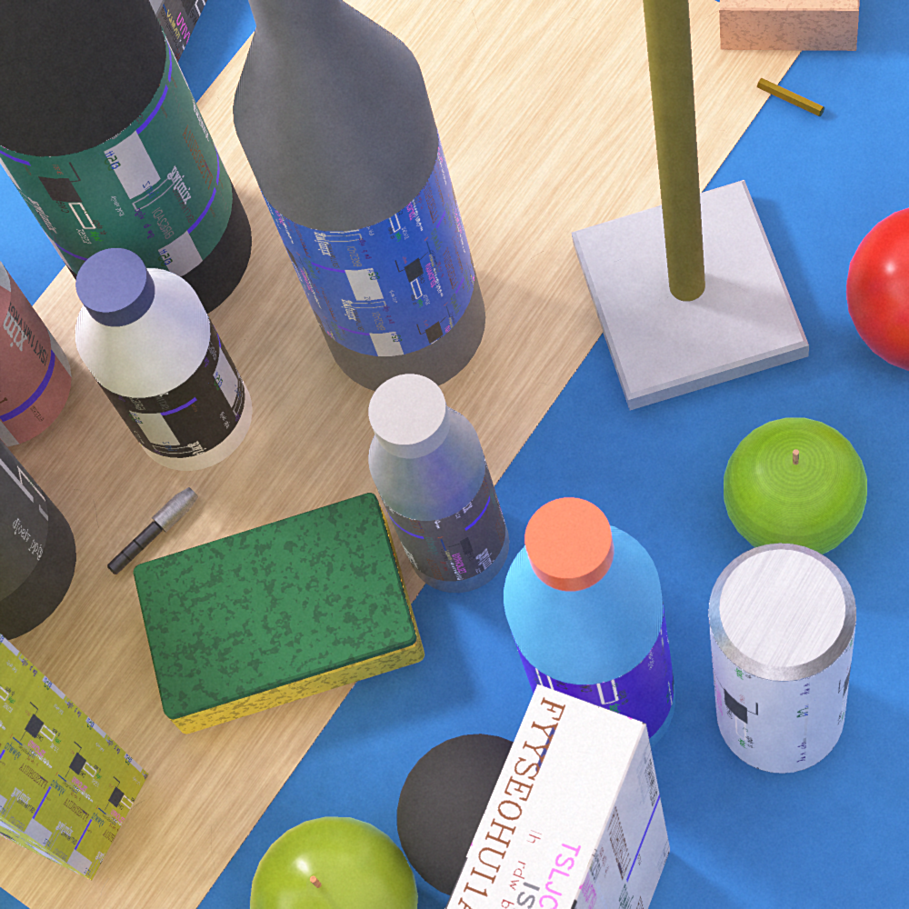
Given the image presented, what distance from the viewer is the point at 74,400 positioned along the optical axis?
960mm

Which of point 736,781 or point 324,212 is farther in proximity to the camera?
point 736,781

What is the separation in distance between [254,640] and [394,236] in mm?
186

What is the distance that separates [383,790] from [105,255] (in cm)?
25.4

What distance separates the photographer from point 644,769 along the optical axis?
69.6 cm

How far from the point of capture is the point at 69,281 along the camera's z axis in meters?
0.99

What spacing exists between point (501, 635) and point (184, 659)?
13.7 cm

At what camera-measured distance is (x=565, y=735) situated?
670 mm

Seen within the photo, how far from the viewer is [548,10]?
1.01 meters

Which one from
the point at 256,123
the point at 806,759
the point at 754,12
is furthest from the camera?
the point at 754,12

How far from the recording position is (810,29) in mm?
966

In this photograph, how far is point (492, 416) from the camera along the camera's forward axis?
3.037 ft

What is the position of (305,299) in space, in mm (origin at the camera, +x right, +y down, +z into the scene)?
(-71, -74, 965)

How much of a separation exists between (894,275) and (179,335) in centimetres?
30.3

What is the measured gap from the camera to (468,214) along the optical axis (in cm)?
97.2

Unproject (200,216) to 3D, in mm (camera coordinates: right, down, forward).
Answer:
(-115, -107, 913)

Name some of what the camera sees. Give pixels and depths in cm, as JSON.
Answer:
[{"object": "sponge", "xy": [276, 614], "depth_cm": 87.0}]

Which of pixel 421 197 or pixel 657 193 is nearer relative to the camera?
pixel 421 197
